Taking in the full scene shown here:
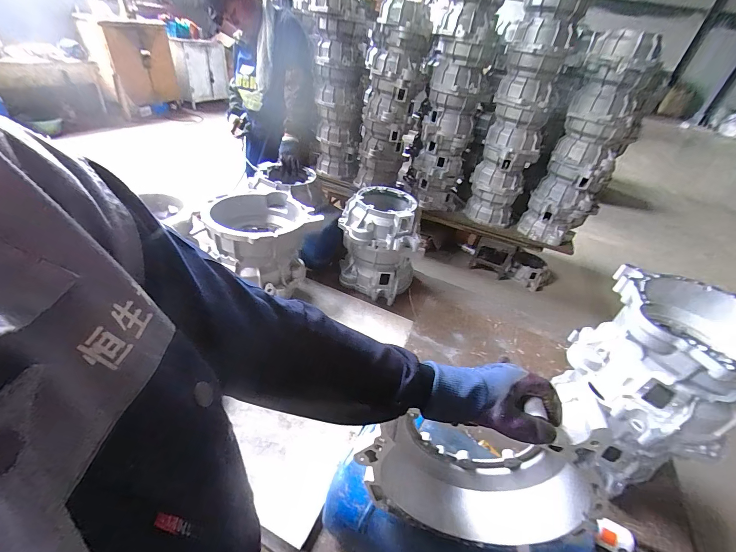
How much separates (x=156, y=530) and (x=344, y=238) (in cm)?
119.1

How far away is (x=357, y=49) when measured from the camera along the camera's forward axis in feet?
6.61

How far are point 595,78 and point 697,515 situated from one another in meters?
1.89

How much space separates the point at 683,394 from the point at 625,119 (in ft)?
4.79

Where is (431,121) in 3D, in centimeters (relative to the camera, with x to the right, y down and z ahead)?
(40.3, -97.4, 204.8)

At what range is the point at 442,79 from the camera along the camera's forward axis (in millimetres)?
1849

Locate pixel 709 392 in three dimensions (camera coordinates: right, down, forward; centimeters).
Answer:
(68.4, 23.4, 64.9)

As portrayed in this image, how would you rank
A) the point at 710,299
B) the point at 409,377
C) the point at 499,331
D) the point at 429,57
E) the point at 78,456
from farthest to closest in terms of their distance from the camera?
the point at 429,57 > the point at 499,331 > the point at 710,299 > the point at 409,377 > the point at 78,456

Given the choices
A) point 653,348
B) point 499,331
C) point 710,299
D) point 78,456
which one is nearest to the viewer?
point 78,456

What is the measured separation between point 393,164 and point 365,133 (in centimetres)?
32.2

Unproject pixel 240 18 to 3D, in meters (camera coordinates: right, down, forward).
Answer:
(-0.535, -1.086, 1.365)

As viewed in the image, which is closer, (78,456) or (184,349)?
(78,456)

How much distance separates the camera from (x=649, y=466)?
84.0cm

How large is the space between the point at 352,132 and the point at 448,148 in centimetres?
69.8

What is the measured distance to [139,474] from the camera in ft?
0.54

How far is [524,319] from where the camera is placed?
1.36 m

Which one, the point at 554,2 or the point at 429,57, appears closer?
the point at 554,2

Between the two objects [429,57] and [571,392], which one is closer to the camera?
[571,392]

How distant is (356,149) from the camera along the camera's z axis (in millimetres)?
2321

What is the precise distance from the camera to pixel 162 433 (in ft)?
0.58

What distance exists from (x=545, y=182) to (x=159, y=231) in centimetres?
214.9

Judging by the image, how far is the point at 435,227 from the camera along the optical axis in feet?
7.94

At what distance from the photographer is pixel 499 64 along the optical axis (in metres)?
1.85
